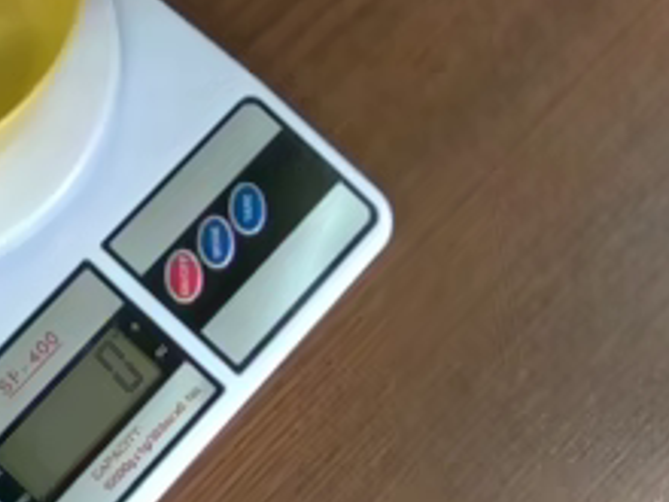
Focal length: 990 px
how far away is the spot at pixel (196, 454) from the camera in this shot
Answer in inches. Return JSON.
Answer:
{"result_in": 11.1}
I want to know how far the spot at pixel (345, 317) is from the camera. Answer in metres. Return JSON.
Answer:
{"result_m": 0.319}
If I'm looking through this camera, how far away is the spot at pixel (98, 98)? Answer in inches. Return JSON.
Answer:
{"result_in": 11.3}
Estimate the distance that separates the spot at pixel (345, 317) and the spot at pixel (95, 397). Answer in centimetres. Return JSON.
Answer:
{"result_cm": 8.5}
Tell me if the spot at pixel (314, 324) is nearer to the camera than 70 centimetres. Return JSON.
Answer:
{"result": true}
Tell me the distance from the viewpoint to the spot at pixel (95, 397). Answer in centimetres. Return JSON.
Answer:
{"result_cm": 27.5}
